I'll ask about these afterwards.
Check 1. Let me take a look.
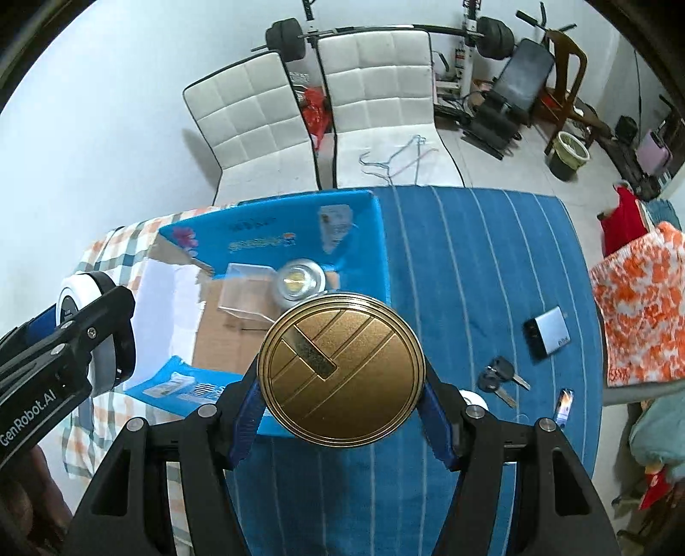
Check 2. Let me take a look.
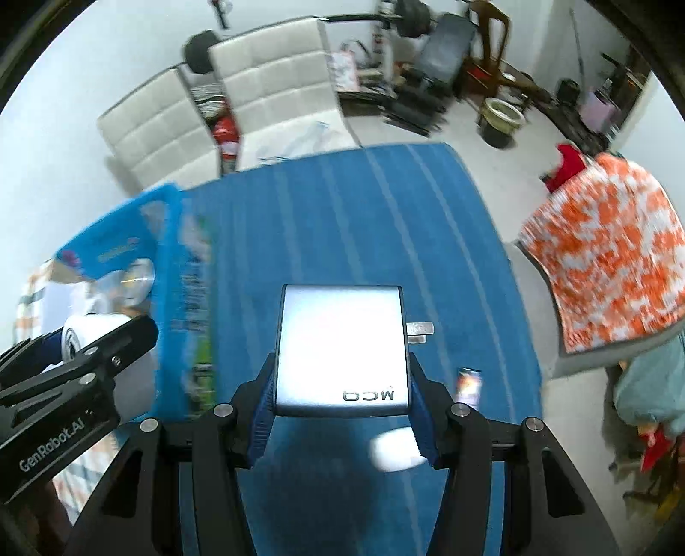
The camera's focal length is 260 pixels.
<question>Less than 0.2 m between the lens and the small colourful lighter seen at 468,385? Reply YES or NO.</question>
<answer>NO</answer>
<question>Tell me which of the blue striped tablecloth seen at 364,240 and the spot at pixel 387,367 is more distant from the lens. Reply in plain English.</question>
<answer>That would be the blue striped tablecloth seen at 364,240.</answer>
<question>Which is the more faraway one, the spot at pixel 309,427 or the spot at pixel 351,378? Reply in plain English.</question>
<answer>That would be the spot at pixel 309,427.</answer>
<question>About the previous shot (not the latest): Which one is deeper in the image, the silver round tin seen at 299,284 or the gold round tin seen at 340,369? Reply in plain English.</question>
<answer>the silver round tin</answer>
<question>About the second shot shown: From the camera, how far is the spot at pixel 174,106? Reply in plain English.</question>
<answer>0.640 m.</answer>
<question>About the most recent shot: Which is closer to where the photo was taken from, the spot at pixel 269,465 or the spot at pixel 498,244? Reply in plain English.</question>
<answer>Going with the spot at pixel 269,465.</answer>
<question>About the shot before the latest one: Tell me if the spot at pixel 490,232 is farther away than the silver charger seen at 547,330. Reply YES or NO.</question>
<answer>YES</answer>
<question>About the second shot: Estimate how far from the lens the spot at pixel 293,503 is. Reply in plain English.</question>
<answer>About 0.221 m from the camera.</answer>
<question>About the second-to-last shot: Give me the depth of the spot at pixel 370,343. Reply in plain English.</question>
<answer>Close to 0.092 m.</answer>
